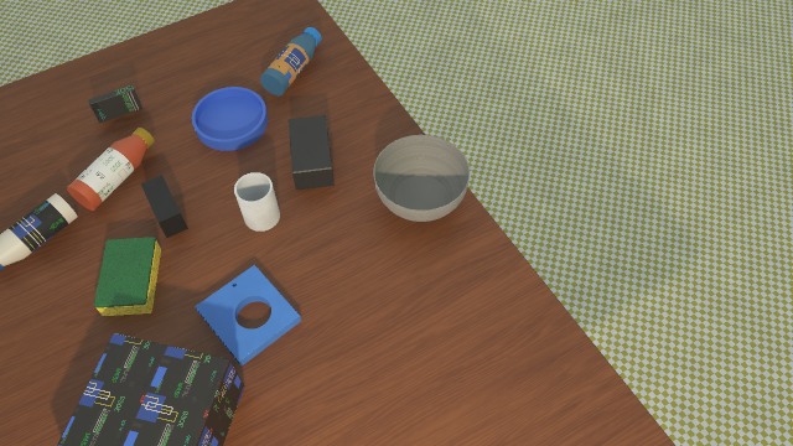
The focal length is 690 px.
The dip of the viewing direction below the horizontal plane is 56°.
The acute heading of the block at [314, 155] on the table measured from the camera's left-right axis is 82°.
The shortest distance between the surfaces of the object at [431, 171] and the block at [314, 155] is 0.062 m.
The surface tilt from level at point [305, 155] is 0°.
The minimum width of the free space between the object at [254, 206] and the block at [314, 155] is 0.037 m.
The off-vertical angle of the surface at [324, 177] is 0°.
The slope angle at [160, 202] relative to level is 0°.
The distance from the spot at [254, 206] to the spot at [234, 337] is 0.171 m.
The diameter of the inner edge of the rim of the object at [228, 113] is 0.101 m.
